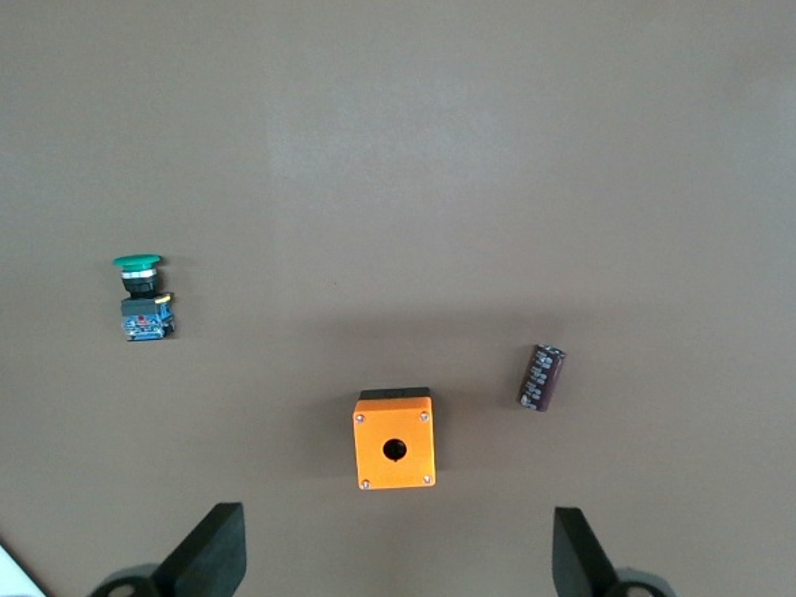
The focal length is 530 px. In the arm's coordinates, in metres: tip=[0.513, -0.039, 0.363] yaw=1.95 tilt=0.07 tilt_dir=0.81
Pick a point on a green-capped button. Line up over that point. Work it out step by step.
Green-capped button: at (142, 293)
Where the gripper would land: (413, 323)
Error right in the image ≈ -0.250 m
Error up in the image ≈ 0.037 m
Image right, in the arm's axes = (cos(yaw), sin(yaw)) = (cos(1.95), sin(1.95)) = (-0.370, 0.929)
Image up, in the arm's axes = (-sin(yaw), cos(yaw)) = (-0.929, -0.370)
Move = error right × image right + error up × image up = -0.250 × (-0.370, 0.929) + 0.037 × (-0.929, -0.370) = (0.058, -0.246) m
Target = tip + move = (0.513, -0.039) + (0.058, -0.246) = (0.571, -0.285) m
Distance to move = √(0.058² + (-0.246)²) = 0.253 m
Lined up to begin with (within 0.02 m)? 0.253 ≥ 0.02, so no
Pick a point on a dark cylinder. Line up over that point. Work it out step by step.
Dark cylinder: at (540, 376)
Where the gripper would land: (413, 323)
Error right in the image ≈ 0.125 m
Error up in the image ≈ -0.052 m
Image right, in the arm's axes = (cos(yaw), sin(yaw)) = (cos(1.95), sin(1.95)) = (-0.370, 0.929)
Image up, in the arm's axes = (-sin(yaw), cos(yaw)) = (-0.929, -0.370)
Move = error right × image right + error up × image up = 0.125 × (-0.370, 0.929) + (-0.052) × (-0.929, -0.370) = (0.002, 0.135) m
Target = tip + move = (0.513, -0.039) + (0.002, 0.135) = (0.515, 0.096) m
Distance to move = √(0.002² + 0.135²) = 0.135 m
Lined up to begin with (within 0.02 m)? 0.135 ≥ 0.02, so no
